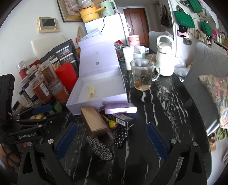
### Based on this photo, what's the distance between point [39, 120] and the black marble bench at [163, 113] in cm? Number only.
31.4

### how far point [51, 128] from point [147, 25]
In cm, please. Number only.
424.2

### Relative to the camera, is the black marble bench at [163, 113] nearer than point [147, 25]? (Y/N)
Y

